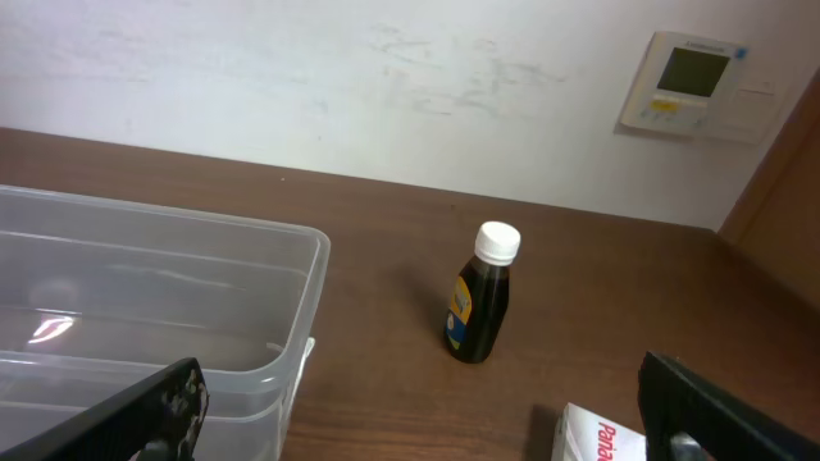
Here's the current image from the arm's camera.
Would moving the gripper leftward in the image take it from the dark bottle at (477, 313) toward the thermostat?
No
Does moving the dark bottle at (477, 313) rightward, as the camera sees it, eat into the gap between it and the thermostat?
Yes
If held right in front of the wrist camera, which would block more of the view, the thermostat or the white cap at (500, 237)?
The thermostat
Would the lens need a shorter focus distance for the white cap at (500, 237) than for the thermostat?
Yes
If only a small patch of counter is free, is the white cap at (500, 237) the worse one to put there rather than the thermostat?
No
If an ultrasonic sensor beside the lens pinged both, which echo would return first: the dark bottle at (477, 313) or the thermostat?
The dark bottle
